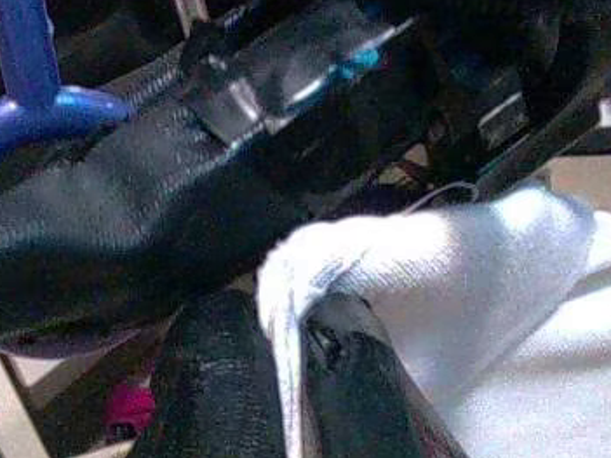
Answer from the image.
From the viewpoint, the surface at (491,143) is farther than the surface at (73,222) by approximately 24 millimetres.
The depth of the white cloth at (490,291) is 114 millimetres.
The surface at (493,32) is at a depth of 108 millimetres.
